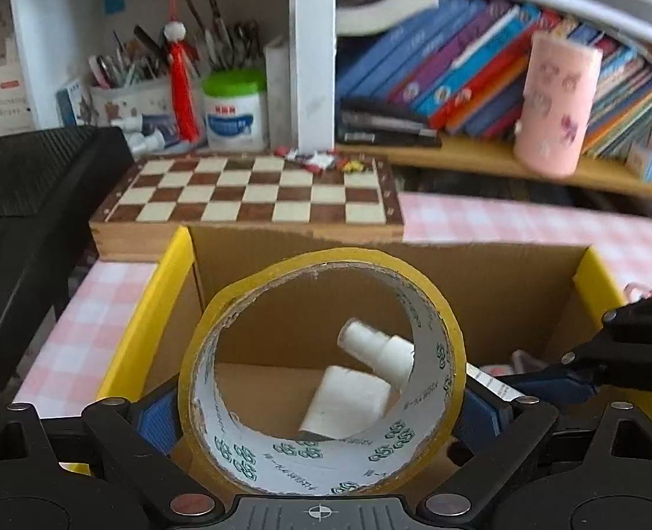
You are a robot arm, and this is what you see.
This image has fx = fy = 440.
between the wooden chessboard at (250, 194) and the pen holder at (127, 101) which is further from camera the pen holder
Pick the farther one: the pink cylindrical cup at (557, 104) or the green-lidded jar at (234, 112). the green-lidded jar
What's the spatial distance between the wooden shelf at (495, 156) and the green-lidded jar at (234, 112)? 32.8 cm
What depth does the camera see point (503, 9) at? 42.8 cm
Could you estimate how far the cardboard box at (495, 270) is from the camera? 23.0 cm
